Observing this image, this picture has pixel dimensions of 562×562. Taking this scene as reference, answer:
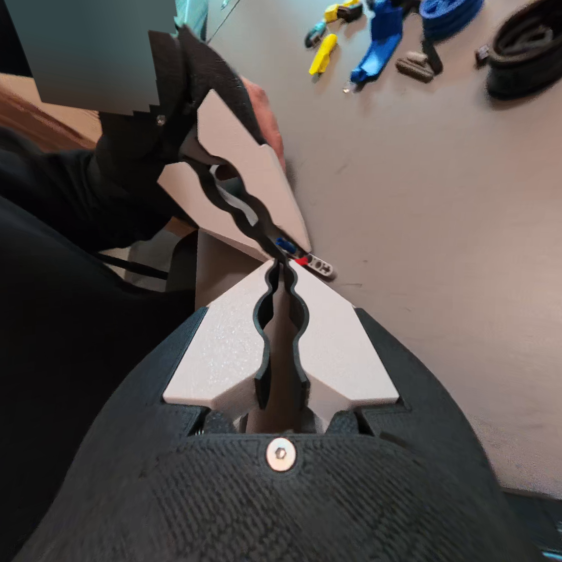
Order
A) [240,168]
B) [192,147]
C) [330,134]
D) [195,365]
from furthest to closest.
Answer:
[330,134]
[192,147]
[240,168]
[195,365]

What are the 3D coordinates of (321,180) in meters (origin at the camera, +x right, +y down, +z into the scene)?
(0.030, -0.074, 0.183)

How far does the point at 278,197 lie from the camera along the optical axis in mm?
143

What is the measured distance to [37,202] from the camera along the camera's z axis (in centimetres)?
27.1

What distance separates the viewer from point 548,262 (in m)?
0.10

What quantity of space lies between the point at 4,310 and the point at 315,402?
0.22m

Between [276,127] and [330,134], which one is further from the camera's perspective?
[330,134]

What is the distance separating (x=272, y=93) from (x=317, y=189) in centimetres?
16.3

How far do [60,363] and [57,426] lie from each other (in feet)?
0.14

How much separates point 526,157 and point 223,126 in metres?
0.15

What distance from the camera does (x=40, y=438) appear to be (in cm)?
15.5

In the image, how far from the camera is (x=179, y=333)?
3.25 inches

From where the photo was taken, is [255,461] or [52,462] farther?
[52,462]

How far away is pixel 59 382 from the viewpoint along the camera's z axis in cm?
17.2

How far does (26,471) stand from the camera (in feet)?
0.48

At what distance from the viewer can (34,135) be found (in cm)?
53.8

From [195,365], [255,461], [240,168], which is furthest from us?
[240,168]

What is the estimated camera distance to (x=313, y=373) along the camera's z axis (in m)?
0.07

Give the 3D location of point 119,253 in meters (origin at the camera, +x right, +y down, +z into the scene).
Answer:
(-1.618, -0.275, 2.464)

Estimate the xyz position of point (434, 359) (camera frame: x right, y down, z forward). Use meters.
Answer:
(0.068, 0.035, 0.108)

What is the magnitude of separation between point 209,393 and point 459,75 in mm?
203

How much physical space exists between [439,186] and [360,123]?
0.08 m
